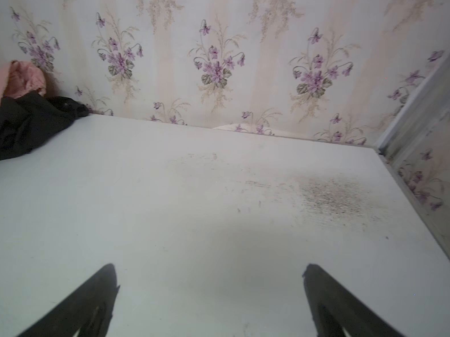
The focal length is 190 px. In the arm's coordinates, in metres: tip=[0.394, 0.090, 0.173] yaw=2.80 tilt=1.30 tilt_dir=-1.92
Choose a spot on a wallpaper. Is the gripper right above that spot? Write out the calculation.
Wallpaper: at (303, 66)
Where the gripper would land: (203, 336)
Gap right in the picture: about 0.207 m
Gap up in the picture: about 0.391 m
Picture right, in the arm's axes = (cos(yaw), sin(yaw)) = (cos(2.80), sin(2.80)) = (-0.942, 0.335)
Picture up, in the arm's axes = (-sin(yaw), cos(yaw)) = (-0.335, -0.942)
Move = gap right * picture right + gap up * picture up = 0.207 * (-0.942, 0.335) + 0.391 * (-0.335, -0.942) = (-0.326, -0.299) m
New position = tip + move = (0.394, 0.090) + (-0.326, -0.299) = (0.068, -0.209) m
Length of the move = sqrt((-0.326)^2 + (-0.299)^2) = 0.442 m
Lined up (within 0.02 m)? 0.442 >= 0.02, so no
